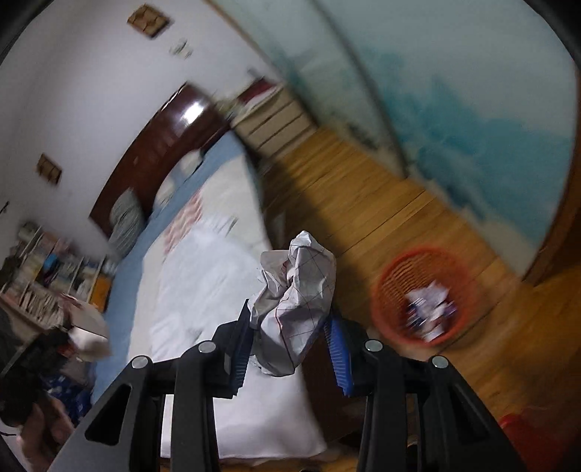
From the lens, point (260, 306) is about 4.2 inches away.
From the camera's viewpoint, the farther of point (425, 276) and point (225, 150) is point (225, 150).
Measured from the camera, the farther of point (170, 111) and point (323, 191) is point (170, 111).
